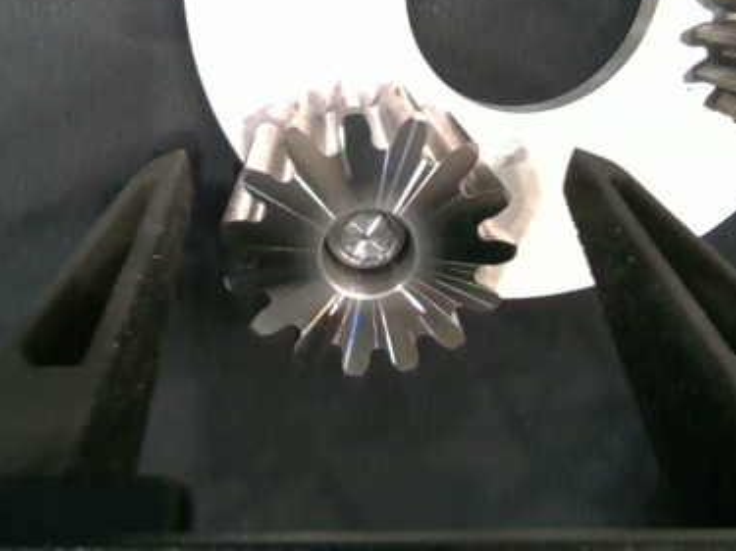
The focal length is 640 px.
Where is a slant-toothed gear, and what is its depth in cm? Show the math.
Location: (364, 236)
Edges: (238, 184), (477, 266)
Span in the image = sqrt((477 - 238)^2 + (266 - 184)^2) = 253 px
True span: about 4.3 cm
Depth = focal length * true span / span in the image = 640 * 4.3 / 253 = 10.9 cm
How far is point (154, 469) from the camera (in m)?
0.170
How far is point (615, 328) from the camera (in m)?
0.105
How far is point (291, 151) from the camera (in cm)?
10.5
